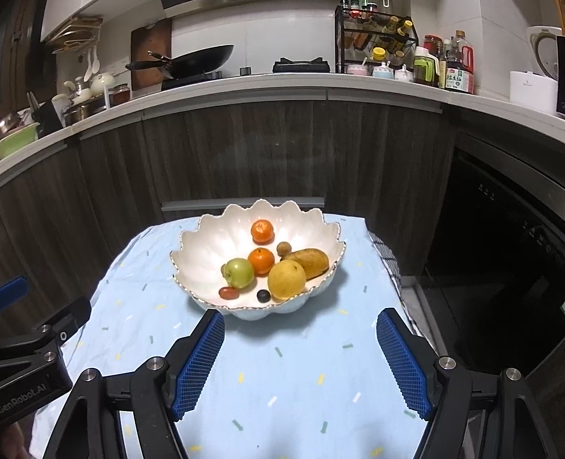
**Which has more distance from the camera: the bowl at (198,249) or the spot at pixel (348,85)?**
spot at pixel (348,85)

**Which lies at the greater depth: the spot at pixel (258,69) or the spot at pixel (363,441)?**
spot at pixel (258,69)

**I want to know how far the spot at pixel (495,363) is from the camera. Answer in centimeters. Just the number.**
37.9

**Which is nearest the camera out of the spot at pixel (179,173) and the spot at pixel (162,104)?**
spot at pixel (162,104)

